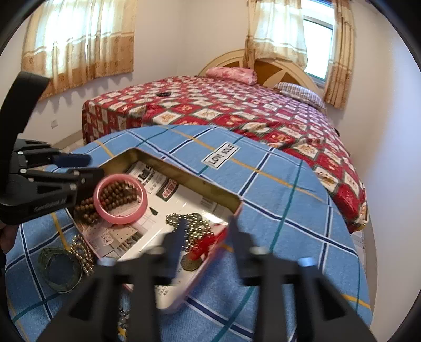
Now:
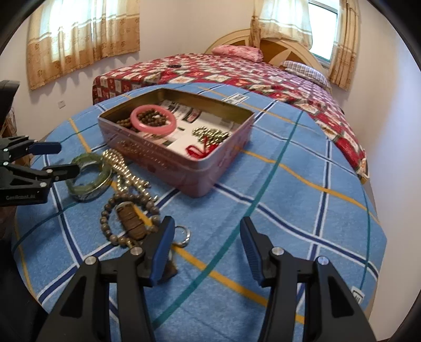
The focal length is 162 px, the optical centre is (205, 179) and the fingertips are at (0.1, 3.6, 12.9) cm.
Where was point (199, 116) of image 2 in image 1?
[176, 190]
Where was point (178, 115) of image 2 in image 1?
[152, 186]
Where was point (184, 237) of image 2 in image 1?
out of view
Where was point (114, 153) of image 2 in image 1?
[82, 243]
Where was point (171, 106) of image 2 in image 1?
[146, 171]
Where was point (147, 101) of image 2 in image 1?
[118, 162]
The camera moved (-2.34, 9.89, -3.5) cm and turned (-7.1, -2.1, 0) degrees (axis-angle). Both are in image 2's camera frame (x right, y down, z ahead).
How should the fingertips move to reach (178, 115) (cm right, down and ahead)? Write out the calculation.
In image 1: (152, 186)
Lens distortion: too large to triangulate
Estimated depth: about 28.0 cm
Right of the camera: about -5.0 cm
Down from the camera: about -11.9 cm
From the fingertips = (right, down, depth) - fingertips = (-5.0, -11.9, 28.0) - (0.1, 3.6, 12.9) = (-5.1, -15.5, 15.1) cm
Between the fingers? no
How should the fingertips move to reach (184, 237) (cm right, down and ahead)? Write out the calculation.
In image 1: out of view, so can't triangulate
Estimated depth: about 13.4 cm
Right of the camera: about -1.9 cm
Down from the camera: about 5.1 cm
From the fingertips = (right, down, depth) - fingertips = (-1.9, 5.1, 13.4) - (0.1, 3.6, 12.9) = (-2.0, 1.5, 0.5) cm
Between the fingers? maybe
